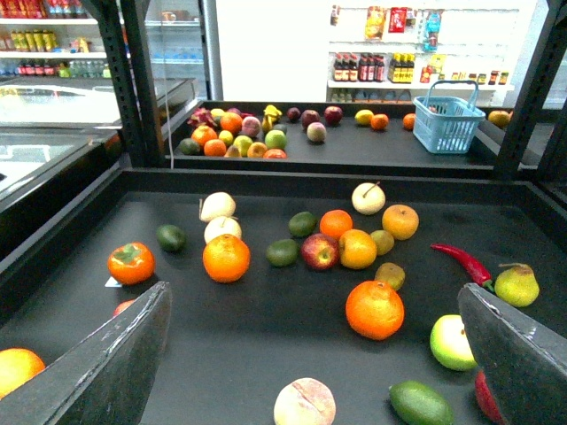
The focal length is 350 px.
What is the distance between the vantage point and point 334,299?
695mm

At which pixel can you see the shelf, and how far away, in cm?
[266, 354], 58.9 cm

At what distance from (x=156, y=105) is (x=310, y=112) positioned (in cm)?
75.8

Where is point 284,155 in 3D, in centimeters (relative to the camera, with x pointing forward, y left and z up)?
(119.1, -0.4, 20.7)

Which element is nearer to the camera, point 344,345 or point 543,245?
point 344,345

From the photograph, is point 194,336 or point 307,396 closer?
point 307,396

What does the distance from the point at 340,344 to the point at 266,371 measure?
134mm

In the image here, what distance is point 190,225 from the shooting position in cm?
92.8

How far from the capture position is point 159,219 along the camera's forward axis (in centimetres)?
95.7

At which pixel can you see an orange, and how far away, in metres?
(227, 258), 0.698 metres

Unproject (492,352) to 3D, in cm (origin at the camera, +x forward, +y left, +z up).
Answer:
(8.7, -5.2, -3.4)

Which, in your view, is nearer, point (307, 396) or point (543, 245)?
point (307, 396)

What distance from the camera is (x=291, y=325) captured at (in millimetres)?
641

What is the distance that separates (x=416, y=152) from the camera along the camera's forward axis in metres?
1.332

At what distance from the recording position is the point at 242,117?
159.4 cm

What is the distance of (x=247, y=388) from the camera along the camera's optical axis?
0.537 metres

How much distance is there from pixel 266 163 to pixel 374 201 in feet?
1.156

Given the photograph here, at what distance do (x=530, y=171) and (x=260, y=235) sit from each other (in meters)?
0.824

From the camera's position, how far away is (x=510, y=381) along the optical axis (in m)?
0.081
